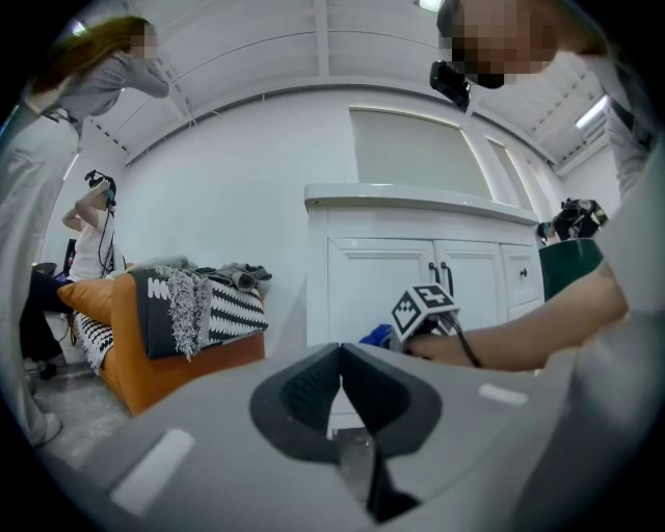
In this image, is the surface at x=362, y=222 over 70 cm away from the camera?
No

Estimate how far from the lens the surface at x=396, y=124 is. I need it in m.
1.307 m

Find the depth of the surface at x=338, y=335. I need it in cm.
34.3 cm

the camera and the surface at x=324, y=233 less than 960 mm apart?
Yes

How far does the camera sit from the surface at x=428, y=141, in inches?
49.5 in

